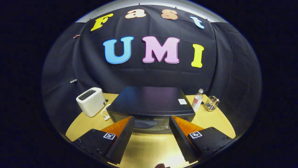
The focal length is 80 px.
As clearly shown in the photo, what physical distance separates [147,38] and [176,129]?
826mm

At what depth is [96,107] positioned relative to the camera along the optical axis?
0.410 meters

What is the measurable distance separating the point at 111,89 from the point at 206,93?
1316 millimetres

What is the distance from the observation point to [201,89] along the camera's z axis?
431mm

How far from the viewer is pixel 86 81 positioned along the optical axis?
733 mm

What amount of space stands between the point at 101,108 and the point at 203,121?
70.8 centimetres

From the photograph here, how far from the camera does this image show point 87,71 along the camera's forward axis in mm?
701

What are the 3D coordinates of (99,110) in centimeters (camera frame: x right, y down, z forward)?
(-37.6, 19.3, 43.2)

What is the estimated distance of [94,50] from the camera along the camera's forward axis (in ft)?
2.035

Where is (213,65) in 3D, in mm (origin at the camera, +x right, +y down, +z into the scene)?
(825, -327, 726)

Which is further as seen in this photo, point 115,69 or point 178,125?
point 115,69

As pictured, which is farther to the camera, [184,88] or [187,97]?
[184,88]

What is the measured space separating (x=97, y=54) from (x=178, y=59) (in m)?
0.921

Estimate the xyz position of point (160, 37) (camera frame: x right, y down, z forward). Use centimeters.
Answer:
(9.2, -57.8, 61.1)

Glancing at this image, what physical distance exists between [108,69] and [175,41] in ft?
2.655

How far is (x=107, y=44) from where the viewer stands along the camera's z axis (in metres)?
0.620

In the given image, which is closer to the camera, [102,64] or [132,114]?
[132,114]

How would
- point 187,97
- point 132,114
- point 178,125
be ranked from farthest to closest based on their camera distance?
point 187,97, point 132,114, point 178,125

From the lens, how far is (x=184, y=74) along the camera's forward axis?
2.601ft

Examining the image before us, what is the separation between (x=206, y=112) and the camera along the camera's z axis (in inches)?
16.19

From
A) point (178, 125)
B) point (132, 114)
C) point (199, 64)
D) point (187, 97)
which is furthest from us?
point (199, 64)

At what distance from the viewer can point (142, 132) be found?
30.4 centimetres

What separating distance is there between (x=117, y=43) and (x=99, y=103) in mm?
683
